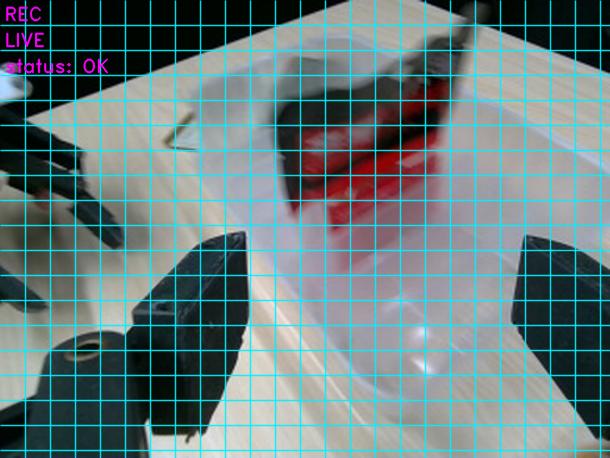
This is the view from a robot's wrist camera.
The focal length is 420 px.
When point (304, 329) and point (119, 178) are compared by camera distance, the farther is point (119, 178).
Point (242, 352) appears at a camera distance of 246 mm.
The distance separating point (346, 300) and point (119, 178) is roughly 248 mm.
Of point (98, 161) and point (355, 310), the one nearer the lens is point (355, 310).
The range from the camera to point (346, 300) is 231 mm.
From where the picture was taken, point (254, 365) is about 240 mm away.
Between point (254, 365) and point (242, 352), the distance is 11 mm.
